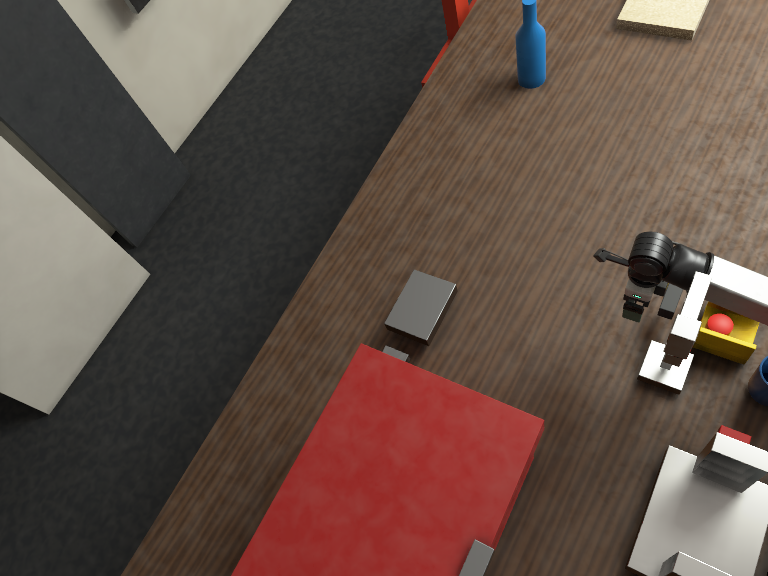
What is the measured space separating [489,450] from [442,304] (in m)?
0.50

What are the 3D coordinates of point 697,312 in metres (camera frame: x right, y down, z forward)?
(0.565, 0.044, 1.148)

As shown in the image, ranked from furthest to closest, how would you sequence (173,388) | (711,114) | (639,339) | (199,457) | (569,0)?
(173,388) > (569,0) > (711,114) > (199,457) > (639,339)

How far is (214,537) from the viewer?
5.239 ft

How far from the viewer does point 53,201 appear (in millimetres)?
2608

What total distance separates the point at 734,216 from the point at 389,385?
1.05 metres

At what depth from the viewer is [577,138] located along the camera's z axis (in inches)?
76.24

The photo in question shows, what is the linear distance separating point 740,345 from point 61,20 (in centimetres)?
269.0

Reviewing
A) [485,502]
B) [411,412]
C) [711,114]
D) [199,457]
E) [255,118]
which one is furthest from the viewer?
[255,118]

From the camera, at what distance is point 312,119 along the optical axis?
348.4 cm

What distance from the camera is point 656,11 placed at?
2058mm

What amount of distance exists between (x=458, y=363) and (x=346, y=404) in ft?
1.30

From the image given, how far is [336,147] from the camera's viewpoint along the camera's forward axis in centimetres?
334.5

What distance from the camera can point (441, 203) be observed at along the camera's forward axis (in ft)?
6.34

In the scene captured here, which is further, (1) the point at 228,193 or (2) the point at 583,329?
(1) the point at 228,193

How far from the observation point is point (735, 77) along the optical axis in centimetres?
191.4

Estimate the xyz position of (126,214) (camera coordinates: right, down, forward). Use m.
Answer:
(-1.289, -0.368, 3.186)

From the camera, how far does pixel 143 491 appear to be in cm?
265.6

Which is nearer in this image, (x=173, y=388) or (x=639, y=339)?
(x=639, y=339)

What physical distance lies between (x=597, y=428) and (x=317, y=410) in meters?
0.71

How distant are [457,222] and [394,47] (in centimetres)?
209.3

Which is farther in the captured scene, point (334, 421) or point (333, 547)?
point (334, 421)

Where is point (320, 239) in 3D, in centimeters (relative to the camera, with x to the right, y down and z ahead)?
(-30.7, -23.5, 307.9)
